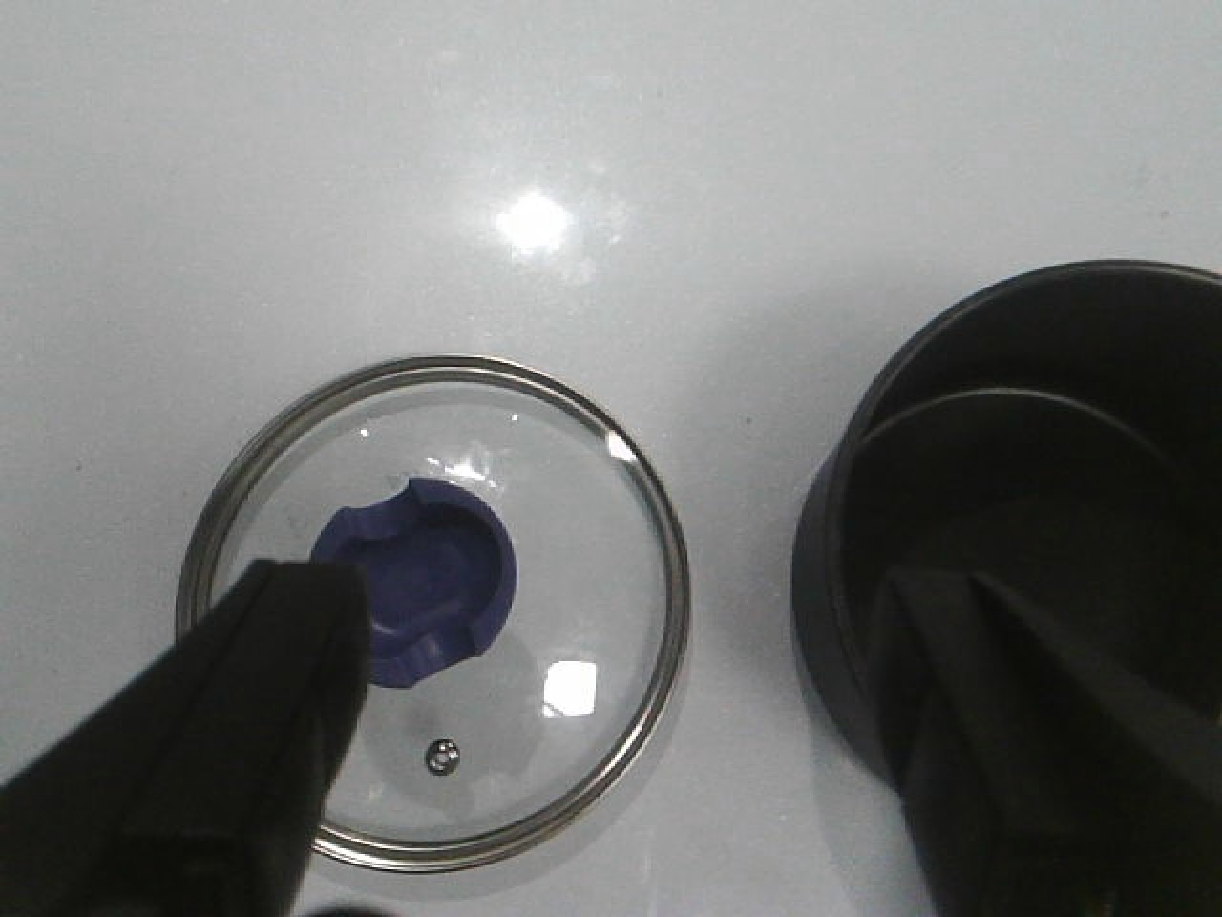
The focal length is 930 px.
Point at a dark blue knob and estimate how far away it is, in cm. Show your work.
Position in the image: (430, 549)
Edges: (388, 498), (461, 658)
Apparent span = √((461 − 388)² + (658 − 498)²) = 176 px
Real span ≈ 5.3 cm
Depth = focal length × real span ÷ apparent span = 930 × 5.3 ÷ 176 = 28.0 cm
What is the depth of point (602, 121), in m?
0.383
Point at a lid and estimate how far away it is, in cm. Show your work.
Position in the image: (503, 673)
Edges: (315, 391), (579, 810)
Apparent span = √((579 − 315)² + (810 − 391)²) = 495 px
Real span ≈ 17.3 cm
Depth = focal length × real span ÷ apparent span = 930 × 17.3 ÷ 495 = 32.5 cm
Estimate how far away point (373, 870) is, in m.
0.303
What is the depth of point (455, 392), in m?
0.351
